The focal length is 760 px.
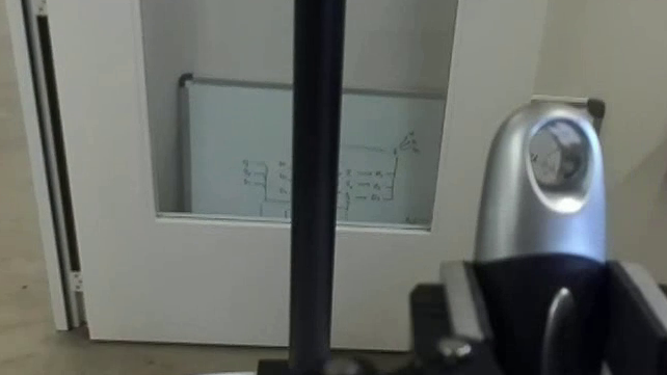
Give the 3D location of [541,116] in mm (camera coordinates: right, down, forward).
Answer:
(46, -16, 166)

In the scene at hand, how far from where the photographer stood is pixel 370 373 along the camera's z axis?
0.12 m

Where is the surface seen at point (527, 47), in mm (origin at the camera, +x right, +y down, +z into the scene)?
(389, -281, 1520)

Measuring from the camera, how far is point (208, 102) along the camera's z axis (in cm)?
174.8

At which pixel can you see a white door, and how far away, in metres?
(112,290), 1.841 metres

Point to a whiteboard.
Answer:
[382, 134]

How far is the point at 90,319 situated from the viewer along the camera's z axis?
1.88 metres

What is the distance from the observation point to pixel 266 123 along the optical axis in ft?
5.78

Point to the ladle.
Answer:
(543, 269)

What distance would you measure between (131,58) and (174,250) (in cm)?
44.8

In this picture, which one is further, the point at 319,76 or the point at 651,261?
the point at 651,261

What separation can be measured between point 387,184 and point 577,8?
57.6cm

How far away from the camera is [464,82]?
5.132 feet

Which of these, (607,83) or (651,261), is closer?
(607,83)

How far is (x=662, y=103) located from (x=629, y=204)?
266 mm

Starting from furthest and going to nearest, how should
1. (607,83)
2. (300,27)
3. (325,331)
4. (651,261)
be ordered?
1. (651,261)
2. (607,83)
3. (325,331)
4. (300,27)

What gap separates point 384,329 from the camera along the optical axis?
1.85m

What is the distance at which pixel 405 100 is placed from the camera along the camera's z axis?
1711 millimetres

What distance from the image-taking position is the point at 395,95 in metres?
1.69

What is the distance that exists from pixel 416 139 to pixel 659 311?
162.3 centimetres
